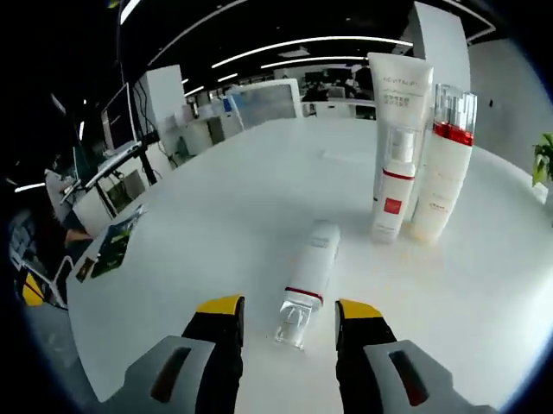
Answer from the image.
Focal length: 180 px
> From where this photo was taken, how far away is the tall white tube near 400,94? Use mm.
Its depth is about 105 mm.
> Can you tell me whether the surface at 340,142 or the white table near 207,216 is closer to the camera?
The white table near 207,216 is closer.
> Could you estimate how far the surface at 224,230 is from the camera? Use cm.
About 22.3 cm from the camera.
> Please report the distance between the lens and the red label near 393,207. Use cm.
About 13.8 cm.
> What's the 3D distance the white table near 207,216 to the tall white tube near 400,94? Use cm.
About 27.8 cm, straight-line.
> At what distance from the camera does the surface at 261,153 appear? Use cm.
44.7 cm from the camera.
